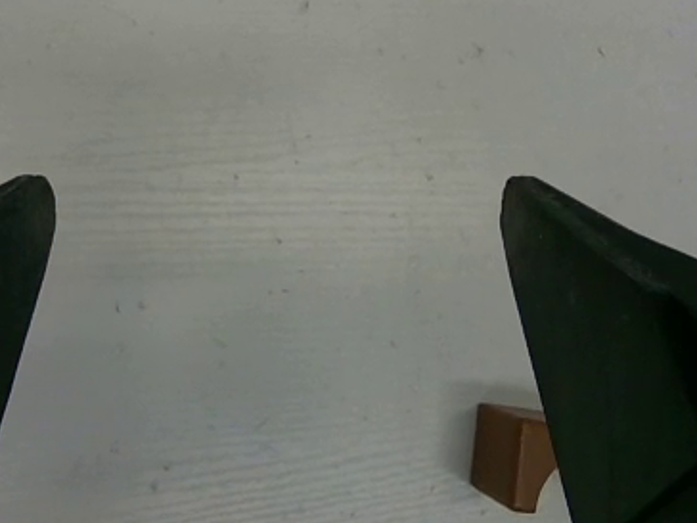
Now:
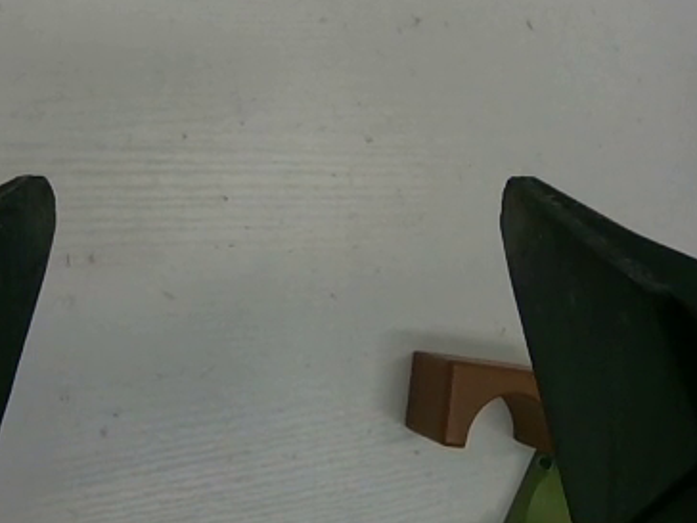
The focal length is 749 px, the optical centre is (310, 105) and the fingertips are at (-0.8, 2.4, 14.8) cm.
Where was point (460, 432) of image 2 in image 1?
[530, 496]
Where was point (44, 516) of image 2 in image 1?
out of view
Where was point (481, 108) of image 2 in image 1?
[549, 142]
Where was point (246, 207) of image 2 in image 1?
[300, 251]
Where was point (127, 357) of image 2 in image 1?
[178, 407]
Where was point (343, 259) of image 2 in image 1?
[403, 305]
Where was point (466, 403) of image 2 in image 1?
[536, 464]
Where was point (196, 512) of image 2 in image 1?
out of view
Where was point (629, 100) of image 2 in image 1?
out of view
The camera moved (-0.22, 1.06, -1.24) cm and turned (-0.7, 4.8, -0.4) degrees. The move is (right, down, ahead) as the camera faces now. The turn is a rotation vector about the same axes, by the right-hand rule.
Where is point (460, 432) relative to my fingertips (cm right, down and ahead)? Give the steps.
Same point in image 1: (530, 496)
Lens distortion: small
Without the rotation = (530, 496) rotated by (0.7, -4.8, 0.4) degrees = (460, 478)
Parallax in y = 478 − 432 = 46 px
Pixels from centre = 478 − 105 = 373 px
Depth = (focal length × move down − pixels from centre × move ahead) / parallax = (749 × 1.06 − 373 × (-1.24)) / 46 = (793.94 − (-462.52)) / 46 = 1256.46 / 46 = 27.3 cm
Right of the camera = (x − centre x) × depth / focal length = (460 − 310) × 27.3 / 749 = 5.5 cm
Down from the camera = (y − centre y) × depth / focal length = (432 − 105) × 27.3 / 749 = 11.9 cm
From the fingertips = (right, down, depth) − fingertips = (5.5, 11.9, 27.3) − (-0.8, 2.4, 14.8) = (6.3, 9.5, 12.5) cm
Would the fingertips close on that exact spot? no
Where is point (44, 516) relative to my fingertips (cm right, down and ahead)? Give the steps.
Same point in image 1: out of view, so can't triangulate
Depth by eye ≈ 24.2 cm
Right of the camera ≈ -8.7 cm
Down from the camera ≈ 13.4 cm
From the fingertips = (right, down, depth) − fingertips = (-8.7, 13.4, 24.2) − (-0.8, 2.4, 14.8) = (-7.9, 11.0, 9.4) cm
Would the fingertips close on that exact spot? no
